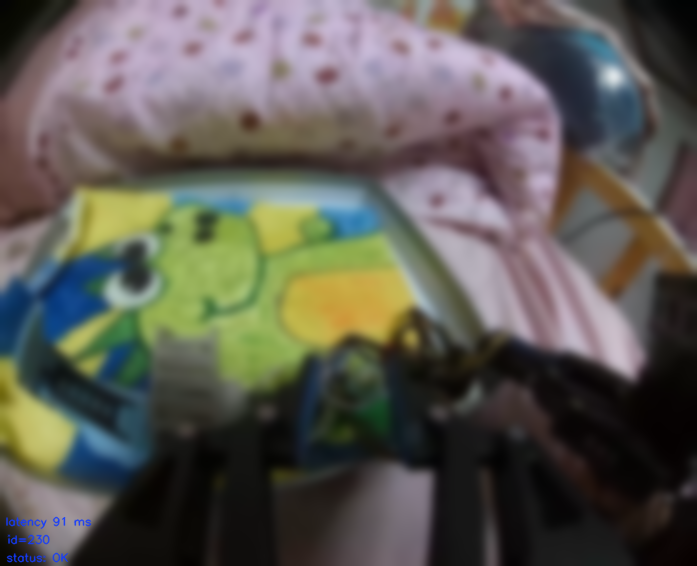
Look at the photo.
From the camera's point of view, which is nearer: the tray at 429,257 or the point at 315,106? The point at 315,106
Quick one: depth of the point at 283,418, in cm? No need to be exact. ~8 centimetres
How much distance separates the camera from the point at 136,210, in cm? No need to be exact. ~19 centimetres
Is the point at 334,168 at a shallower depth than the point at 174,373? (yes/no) No
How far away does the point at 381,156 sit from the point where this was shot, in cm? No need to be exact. ~31 centimetres
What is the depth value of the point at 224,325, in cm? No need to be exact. ~16 centimetres
